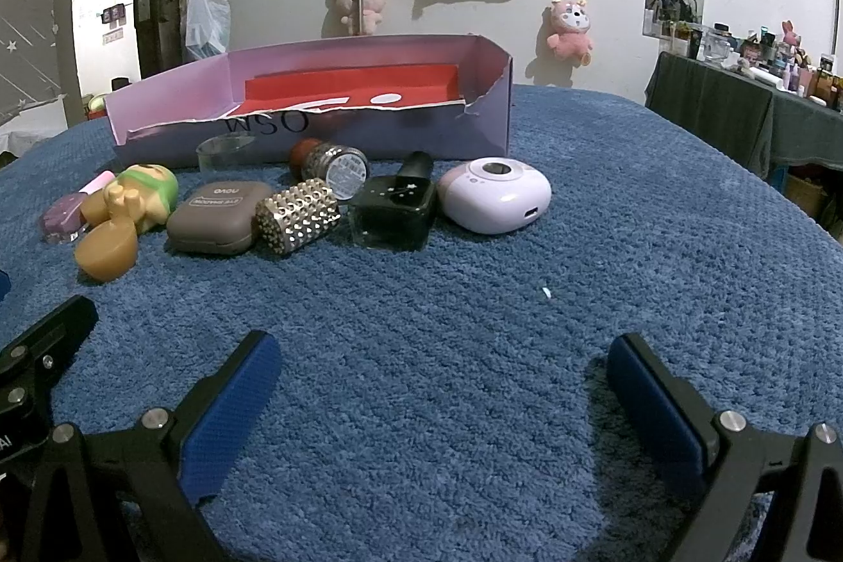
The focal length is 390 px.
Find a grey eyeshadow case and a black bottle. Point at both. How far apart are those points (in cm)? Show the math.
Grey eyeshadow case: at (211, 218), depth ≈ 15.0 cm
Black bottle: at (393, 211), depth ≈ 15.6 cm
Gap across the image ≈ 8.1 cm
Depth gap = 15.6 - 15.0 = 0.6 cm
Total distance = sqrt(gap across the image^2 + depth gap^2) = sqrt(8.1^2 + 0.6^2) = 8.1 cm
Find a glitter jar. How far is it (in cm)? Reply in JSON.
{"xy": [334, 164], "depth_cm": 18.8}
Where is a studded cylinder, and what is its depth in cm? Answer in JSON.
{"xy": [297, 214], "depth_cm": 15.3}
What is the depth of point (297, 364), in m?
0.109
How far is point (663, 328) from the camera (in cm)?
11.9
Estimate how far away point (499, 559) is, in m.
0.061
